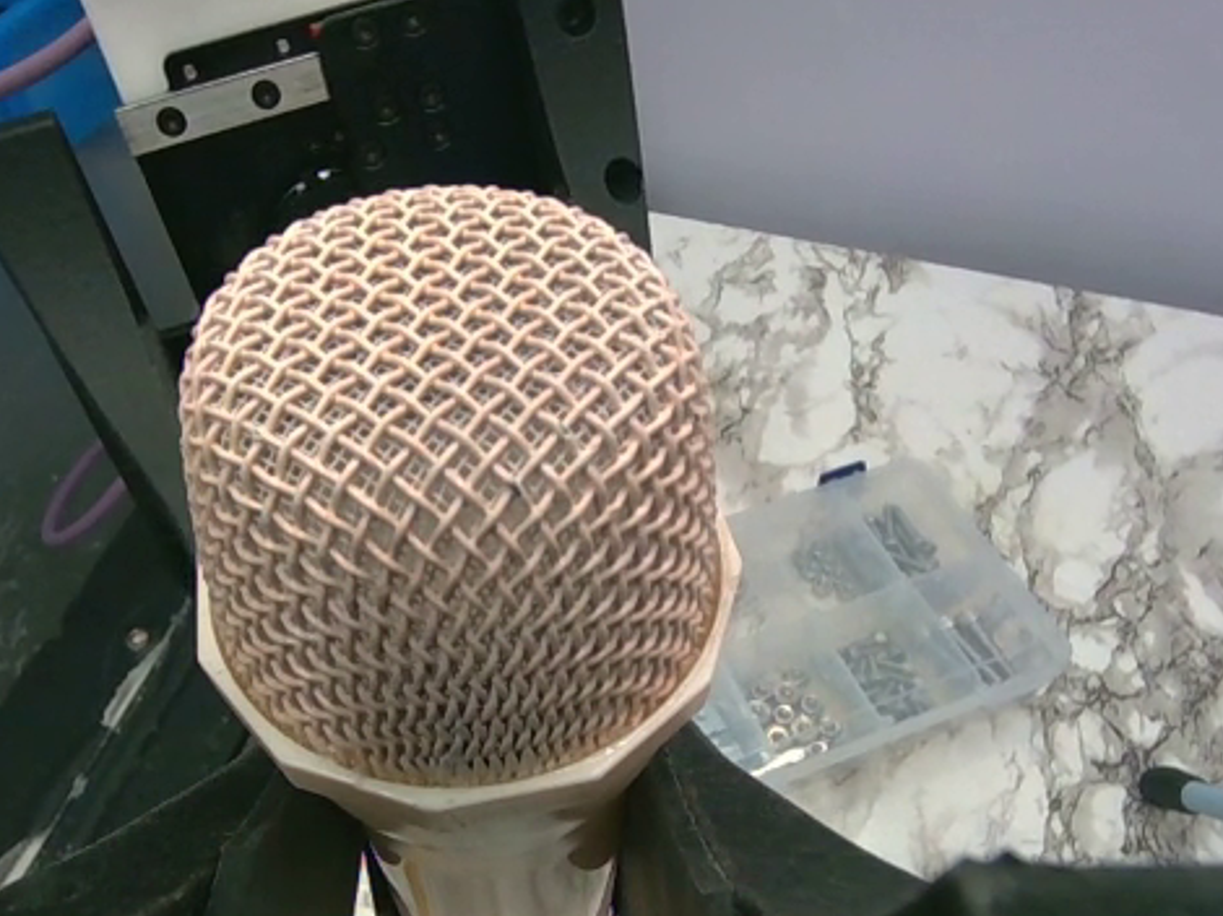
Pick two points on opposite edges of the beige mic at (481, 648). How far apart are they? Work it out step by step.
Actual size ≈ 4.3 cm
Edges: (209, 671), (723, 629)
Size in the image = √((723 - 209)² + (671 - 629)²) = 516 px
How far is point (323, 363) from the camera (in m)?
0.069
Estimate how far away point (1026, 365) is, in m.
0.632
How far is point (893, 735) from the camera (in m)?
0.449
